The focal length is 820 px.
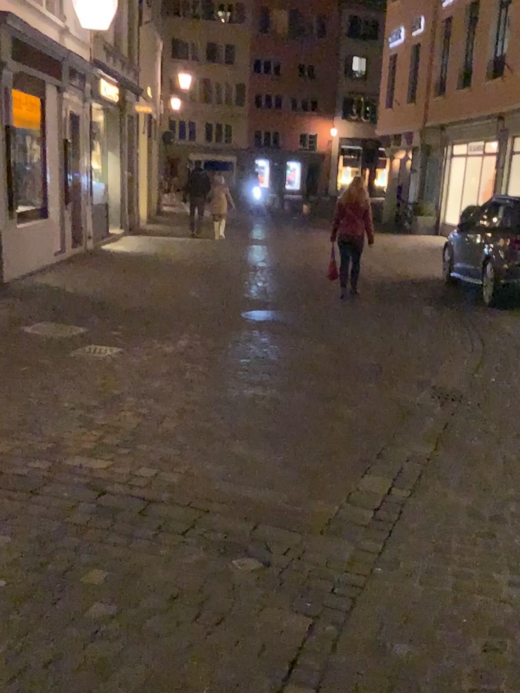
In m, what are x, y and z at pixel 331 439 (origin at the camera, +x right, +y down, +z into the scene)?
(0.40, 0.53, 4.60)

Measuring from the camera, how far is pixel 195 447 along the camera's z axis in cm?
433

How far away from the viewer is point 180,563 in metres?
3.03

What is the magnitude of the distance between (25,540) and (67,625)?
648mm

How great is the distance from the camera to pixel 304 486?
153 inches

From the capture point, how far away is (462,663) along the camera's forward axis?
2.42 m

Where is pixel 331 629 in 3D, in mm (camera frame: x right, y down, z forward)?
(232, 925, 2636)

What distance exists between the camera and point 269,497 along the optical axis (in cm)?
372

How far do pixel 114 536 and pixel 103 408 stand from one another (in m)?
1.78

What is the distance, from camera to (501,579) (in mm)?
2984

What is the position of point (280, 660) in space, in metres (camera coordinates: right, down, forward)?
(0.06, 0.95, 2.44)

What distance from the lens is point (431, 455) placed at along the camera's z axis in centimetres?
442

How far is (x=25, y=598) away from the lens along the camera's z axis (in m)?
2.68

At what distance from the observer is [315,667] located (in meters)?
2.41
